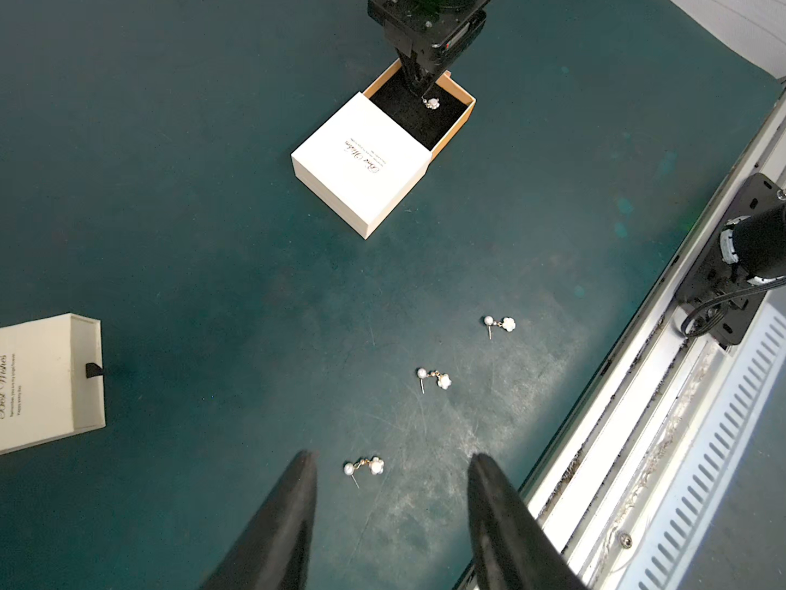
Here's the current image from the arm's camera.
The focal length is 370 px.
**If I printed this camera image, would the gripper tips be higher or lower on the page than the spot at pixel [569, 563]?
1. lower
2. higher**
2. higher

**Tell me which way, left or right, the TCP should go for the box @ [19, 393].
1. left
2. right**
1. left

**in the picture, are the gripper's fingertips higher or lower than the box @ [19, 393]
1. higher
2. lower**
2. lower

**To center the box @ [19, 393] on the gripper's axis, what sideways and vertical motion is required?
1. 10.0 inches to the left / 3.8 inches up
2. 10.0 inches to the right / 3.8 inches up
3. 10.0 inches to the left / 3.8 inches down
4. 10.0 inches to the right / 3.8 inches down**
3. 10.0 inches to the left / 3.8 inches down

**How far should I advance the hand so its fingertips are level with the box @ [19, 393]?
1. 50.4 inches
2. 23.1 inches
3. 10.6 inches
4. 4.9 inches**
4. 4.9 inches

